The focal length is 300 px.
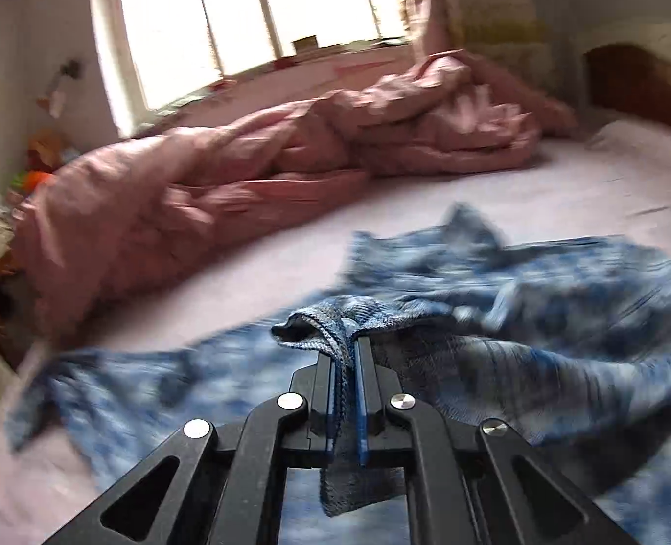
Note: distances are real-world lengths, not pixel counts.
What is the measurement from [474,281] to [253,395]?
10.30 inches

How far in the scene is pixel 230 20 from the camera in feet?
3.132

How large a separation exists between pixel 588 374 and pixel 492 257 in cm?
22.4

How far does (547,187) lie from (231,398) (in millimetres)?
613

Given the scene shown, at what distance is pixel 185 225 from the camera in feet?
1.548

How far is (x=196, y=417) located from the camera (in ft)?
0.789

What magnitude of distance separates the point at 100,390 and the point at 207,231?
12.64 inches

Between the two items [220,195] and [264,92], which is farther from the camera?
[264,92]

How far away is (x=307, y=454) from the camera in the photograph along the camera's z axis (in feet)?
0.213

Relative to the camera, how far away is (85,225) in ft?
1.169

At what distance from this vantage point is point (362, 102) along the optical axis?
0.573 m

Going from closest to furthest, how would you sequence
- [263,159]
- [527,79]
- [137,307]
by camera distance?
1. [137,307]
2. [263,159]
3. [527,79]

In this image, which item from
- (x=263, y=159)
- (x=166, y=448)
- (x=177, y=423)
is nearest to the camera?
(x=166, y=448)

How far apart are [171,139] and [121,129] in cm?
100.5

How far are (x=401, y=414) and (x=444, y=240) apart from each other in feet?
1.145

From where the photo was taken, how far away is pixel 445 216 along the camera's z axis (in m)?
0.454

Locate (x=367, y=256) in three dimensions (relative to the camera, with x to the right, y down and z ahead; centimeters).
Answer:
(3.9, -2.0, 37.2)

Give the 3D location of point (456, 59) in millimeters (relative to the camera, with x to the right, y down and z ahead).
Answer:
(363, -640, 685)

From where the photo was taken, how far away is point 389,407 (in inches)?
2.93

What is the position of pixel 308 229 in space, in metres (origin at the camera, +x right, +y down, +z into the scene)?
(-0.048, -0.076, 0.527)

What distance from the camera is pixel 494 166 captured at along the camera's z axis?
559 millimetres

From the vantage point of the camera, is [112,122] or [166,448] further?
[112,122]

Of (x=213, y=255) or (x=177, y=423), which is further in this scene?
(x=213, y=255)
